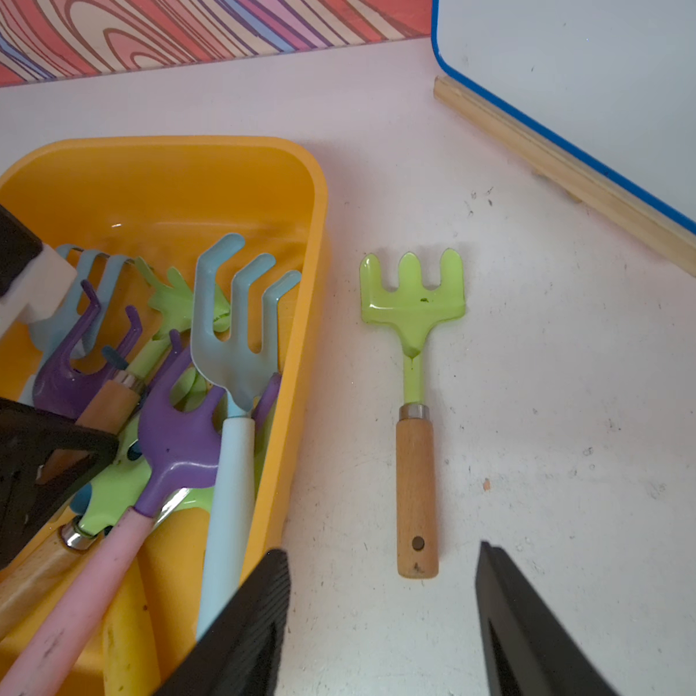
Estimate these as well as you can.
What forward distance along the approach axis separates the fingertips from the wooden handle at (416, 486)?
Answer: 101 mm.
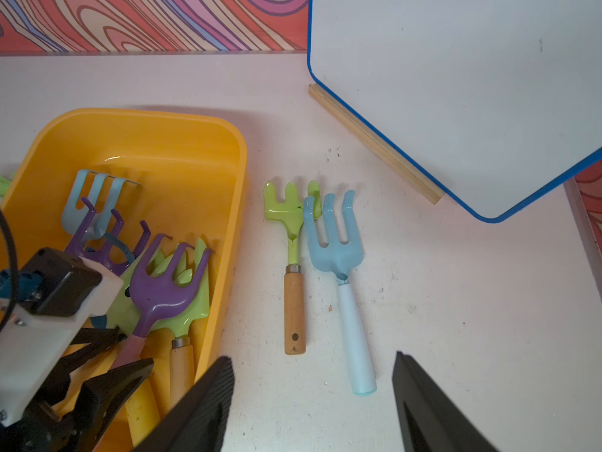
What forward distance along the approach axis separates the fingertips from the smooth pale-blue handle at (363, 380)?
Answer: 99 mm.
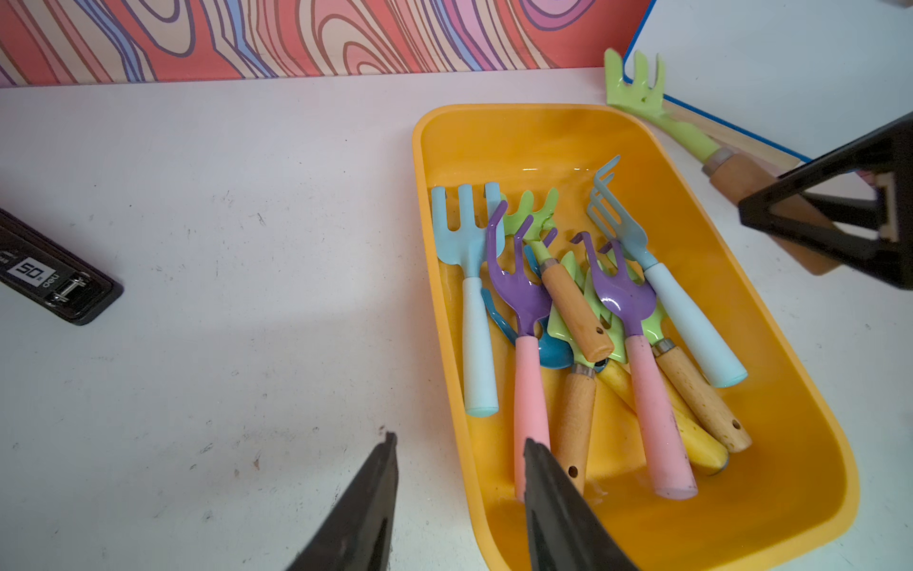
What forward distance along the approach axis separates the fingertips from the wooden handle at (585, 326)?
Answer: 139 mm.
